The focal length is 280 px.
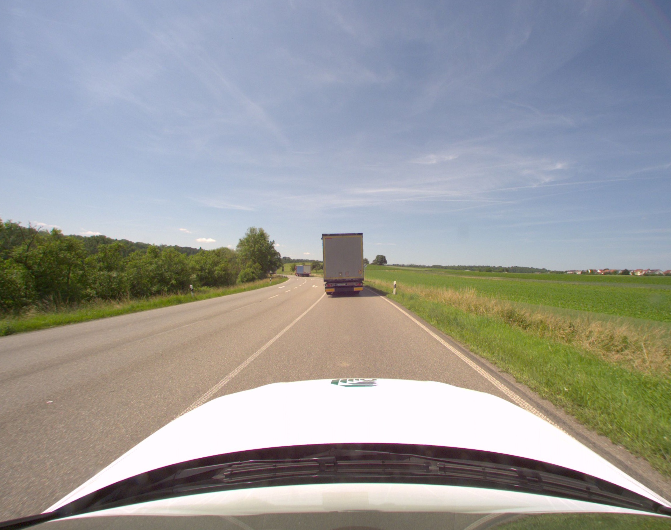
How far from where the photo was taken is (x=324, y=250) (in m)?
17.2

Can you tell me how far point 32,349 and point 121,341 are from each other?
1602 millimetres

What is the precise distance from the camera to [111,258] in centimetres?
2190

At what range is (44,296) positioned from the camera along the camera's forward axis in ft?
55.6

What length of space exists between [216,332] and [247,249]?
69382mm

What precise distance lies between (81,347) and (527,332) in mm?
10395

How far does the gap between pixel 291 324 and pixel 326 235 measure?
31.0 feet

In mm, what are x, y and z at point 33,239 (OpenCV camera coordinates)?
(-16831, -1380, 16731)

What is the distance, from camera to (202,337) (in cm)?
700

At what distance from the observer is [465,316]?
8506mm

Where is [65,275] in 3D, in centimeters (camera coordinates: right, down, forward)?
(-1698, 65, 1873)

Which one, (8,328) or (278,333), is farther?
(8,328)

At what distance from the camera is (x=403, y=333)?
6898 millimetres

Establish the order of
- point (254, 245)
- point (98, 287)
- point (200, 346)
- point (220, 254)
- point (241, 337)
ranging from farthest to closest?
point (254, 245) > point (220, 254) > point (98, 287) > point (241, 337) > point (200, 346)

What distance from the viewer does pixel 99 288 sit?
21601 mm

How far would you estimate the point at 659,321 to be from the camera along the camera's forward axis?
47.0 feet

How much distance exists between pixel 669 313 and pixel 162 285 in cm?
4055

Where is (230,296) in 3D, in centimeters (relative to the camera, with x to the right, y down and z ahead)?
(-753, 228, 2078)

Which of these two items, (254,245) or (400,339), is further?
(254,245)

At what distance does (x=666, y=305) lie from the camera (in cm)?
2529

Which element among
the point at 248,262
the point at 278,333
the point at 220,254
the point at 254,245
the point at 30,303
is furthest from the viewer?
the point at 254,245

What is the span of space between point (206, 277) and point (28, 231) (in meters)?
22.2

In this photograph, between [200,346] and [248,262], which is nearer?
[200,346]
